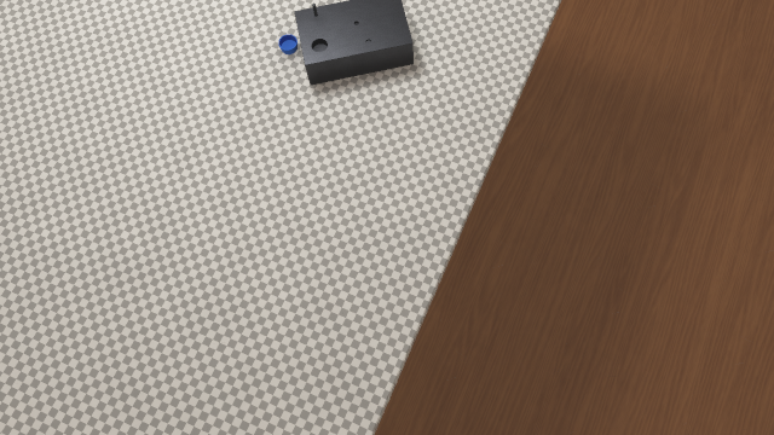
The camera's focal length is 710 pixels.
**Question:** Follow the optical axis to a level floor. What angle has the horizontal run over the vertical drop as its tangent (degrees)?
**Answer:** 21°

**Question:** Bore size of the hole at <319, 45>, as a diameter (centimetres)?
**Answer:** 2.5 centimetres

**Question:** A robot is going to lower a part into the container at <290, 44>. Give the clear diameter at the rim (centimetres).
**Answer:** 2.8 centimetres

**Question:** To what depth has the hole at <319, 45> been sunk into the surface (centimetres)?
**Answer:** 1.4 centimetres

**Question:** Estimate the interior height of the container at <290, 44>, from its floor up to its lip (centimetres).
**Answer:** 1.2 centimetres

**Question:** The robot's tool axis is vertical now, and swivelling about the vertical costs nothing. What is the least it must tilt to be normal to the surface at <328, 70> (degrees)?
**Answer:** 90°

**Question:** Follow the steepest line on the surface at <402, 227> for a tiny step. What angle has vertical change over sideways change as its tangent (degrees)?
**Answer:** 0°

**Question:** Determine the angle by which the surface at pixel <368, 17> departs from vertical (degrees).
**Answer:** 90°

